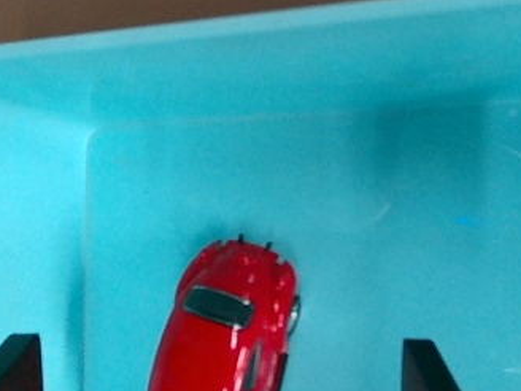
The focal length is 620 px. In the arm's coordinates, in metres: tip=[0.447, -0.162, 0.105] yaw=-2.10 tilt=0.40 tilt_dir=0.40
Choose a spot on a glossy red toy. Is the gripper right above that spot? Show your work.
Glossy red toy: at (223, 352)
Going straight down, the gripper lands at: (315, 296)
Error right in the image ≈ -0.025 m
Error up in the image ≈ -0.015 m
Image right, in the arm's axes = (cos(yaw), sin(yaw)) = (cos(-2.10), sin(-2.10)) = (-0.505, -0.863)
Image up, in the arm's axes = (-sin(yaw), cos(yaw)) = (0.863, -0.505)
Move = error right × image right + error up × image up = -0.025 × (-0.505, -0.863) + (-0.015) × (0.863, -0.505) = (0.000, 0.029) m
Goal = tip + move = (0.447, -0.162) + (0.000, 0.029) = (0.447, -0.133) m
Length of the move = √(0.000² + 0.029²) = 0.029 m
Lined up (within 0.02 m)? 0.029 ≥ 0.02, so no
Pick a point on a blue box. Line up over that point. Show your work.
Blue box: at (515, 174)
Going straight down, the gripper lands at: (315, 296)
Error right in the image ≈ 0.081 m
Error up in the image ≈ 0.050 m
Image right, in the arm's axes = (cos(yaw), sin(yaw)) = (cos(-2.10), sin(-2.10)) = (-0.505, -0.863)
Image up, in the arm's axes = (-sin(yaw), cos(yaw)) = (0.863, -0.505)
Move = error right × image right + error up × image up = 0.081 × (-0.505, -0.863) + 0.050 × (0.863, -0.505) = (0.002, -0.095) m
Goal = tip + move = (0.447, -0.162) + (0.002, -0.095) = (0.449, -0.257) m
Length of the move = √(0.002² + (-0.095)²) = 0.095 m
Already lined up (within 0.02 m)? 0.095 ≥ 0.02, so no
